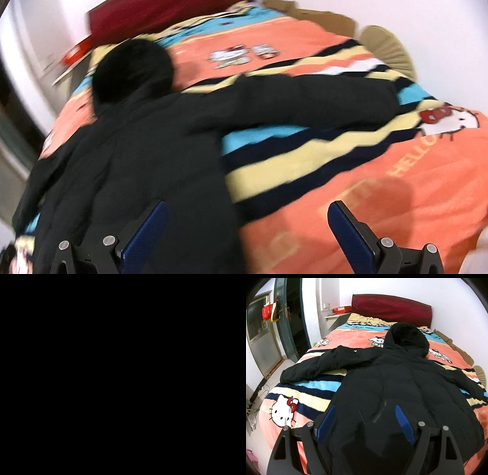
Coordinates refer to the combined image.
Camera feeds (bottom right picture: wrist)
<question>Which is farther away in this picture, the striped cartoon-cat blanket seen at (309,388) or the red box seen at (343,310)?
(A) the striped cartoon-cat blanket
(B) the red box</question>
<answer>B</answer>
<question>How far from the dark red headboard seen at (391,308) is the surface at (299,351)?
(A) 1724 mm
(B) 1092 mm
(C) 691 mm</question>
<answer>A</answer>
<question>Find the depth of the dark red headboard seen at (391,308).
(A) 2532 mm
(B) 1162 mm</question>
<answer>B</answer>
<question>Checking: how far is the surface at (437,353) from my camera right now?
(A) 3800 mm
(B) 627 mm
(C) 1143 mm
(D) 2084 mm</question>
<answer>B</answer>
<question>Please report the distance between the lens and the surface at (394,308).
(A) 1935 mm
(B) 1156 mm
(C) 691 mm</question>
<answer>B</answer>
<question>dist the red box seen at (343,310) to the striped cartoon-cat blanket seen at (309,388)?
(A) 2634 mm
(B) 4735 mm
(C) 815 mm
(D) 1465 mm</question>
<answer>D</answer>
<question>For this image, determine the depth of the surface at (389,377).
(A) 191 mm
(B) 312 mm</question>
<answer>B</answer>
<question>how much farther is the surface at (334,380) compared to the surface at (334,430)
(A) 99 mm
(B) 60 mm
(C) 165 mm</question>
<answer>C</answer>
